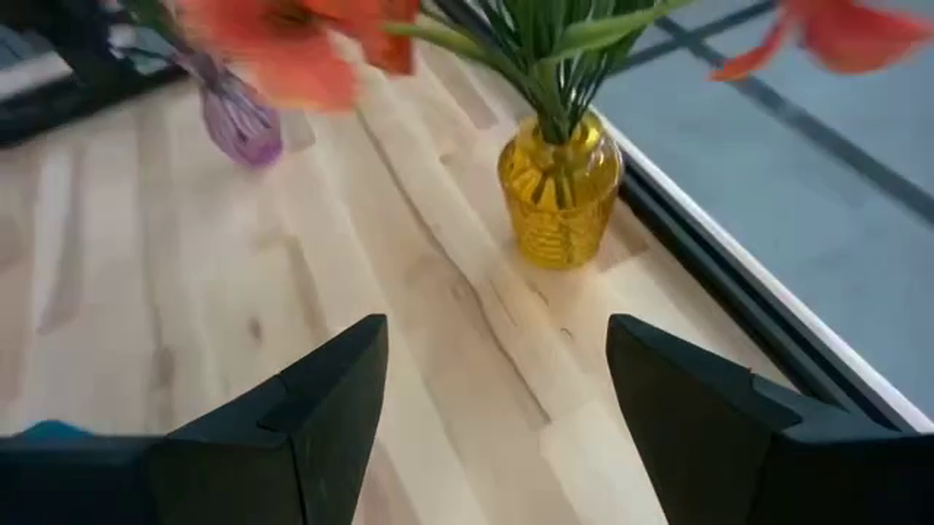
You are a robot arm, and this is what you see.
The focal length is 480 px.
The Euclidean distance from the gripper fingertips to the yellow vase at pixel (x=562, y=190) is 17 cm.
